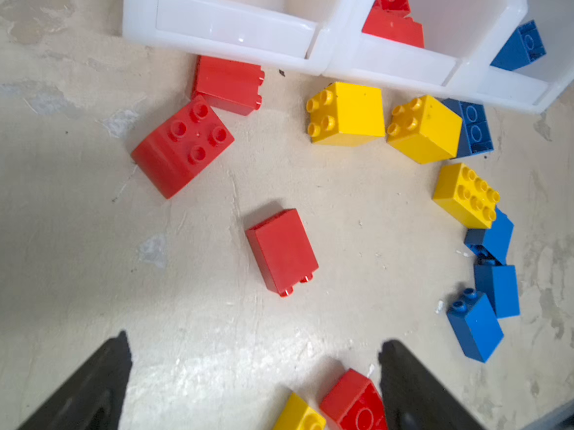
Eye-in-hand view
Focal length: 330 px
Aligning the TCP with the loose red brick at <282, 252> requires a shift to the right.
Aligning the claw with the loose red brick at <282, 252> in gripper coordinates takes 1.3 cm to the right and 3.9 cm down.
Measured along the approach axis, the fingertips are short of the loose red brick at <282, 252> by 9.3 cm.
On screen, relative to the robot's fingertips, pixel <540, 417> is lower.
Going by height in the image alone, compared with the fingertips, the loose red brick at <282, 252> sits higher.
